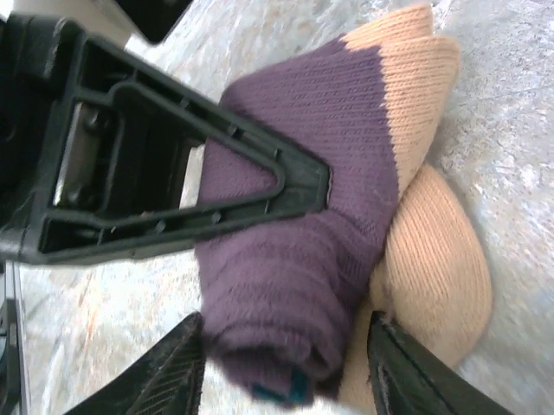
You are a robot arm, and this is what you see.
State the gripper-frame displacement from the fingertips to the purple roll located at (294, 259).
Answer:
To get to the purple roll located at (294, 259): 0.002 meters right, 0.024 meters up and 0.000 meters forward.
